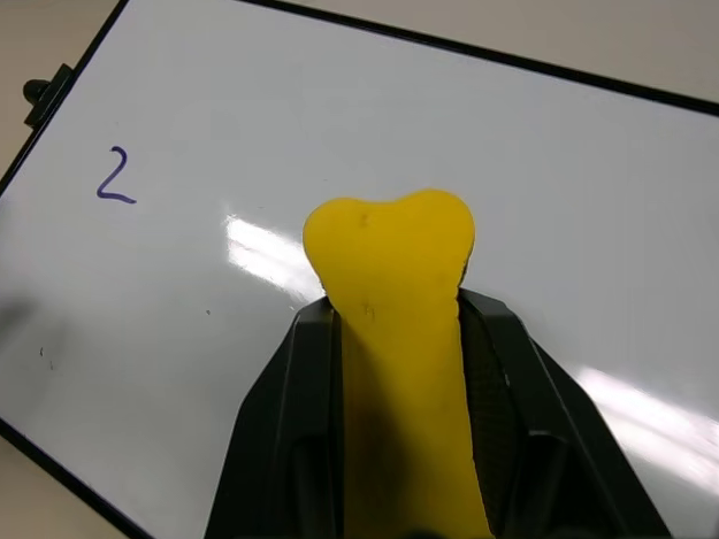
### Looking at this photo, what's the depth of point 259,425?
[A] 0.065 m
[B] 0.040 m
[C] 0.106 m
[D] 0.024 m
[A] 0.065 m

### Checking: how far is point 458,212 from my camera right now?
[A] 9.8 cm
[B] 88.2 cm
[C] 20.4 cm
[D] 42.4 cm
[A] 9.8 cm

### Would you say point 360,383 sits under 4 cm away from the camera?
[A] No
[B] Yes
[A] No

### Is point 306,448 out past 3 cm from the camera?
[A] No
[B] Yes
[B] Yes

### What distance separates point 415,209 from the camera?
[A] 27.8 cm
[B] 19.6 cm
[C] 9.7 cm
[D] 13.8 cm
[C] 9.7 cm

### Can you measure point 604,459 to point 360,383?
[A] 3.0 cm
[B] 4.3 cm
[B] 4.3 cm

